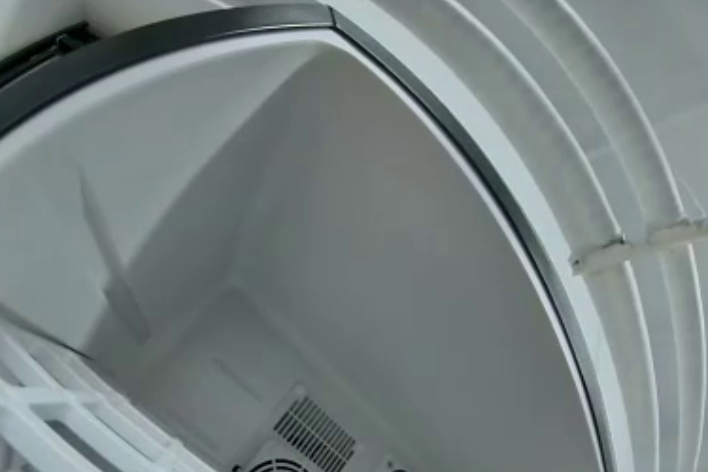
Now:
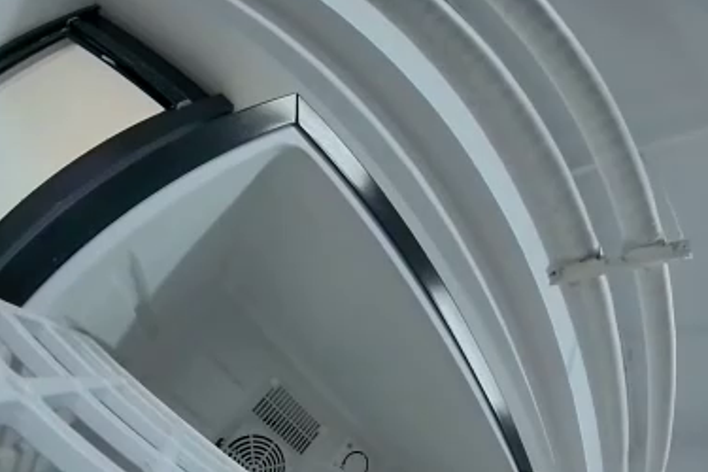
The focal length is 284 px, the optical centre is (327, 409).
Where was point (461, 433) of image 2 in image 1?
[544, 442]
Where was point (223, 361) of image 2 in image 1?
[234, 369]
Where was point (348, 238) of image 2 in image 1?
[412, 172]
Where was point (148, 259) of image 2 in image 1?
[110, 193]
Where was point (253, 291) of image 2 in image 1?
[269, 278]
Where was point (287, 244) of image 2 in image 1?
[318, 195]
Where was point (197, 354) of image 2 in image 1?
[201, 361]
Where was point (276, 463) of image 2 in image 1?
out of view
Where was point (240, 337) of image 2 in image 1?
[254, 339]
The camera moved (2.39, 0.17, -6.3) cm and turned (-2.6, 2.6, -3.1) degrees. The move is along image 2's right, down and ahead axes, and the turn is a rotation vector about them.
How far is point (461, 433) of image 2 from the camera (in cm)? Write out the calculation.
In image 1: (544, 442)
Lens distortion: too large to triangulate
Estimated depth: about 24.7 cm
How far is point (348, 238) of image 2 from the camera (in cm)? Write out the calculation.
In image 1: (412, 172)
Lens distortion: too large to triangulate
Estimated depth: about 15.6 cm
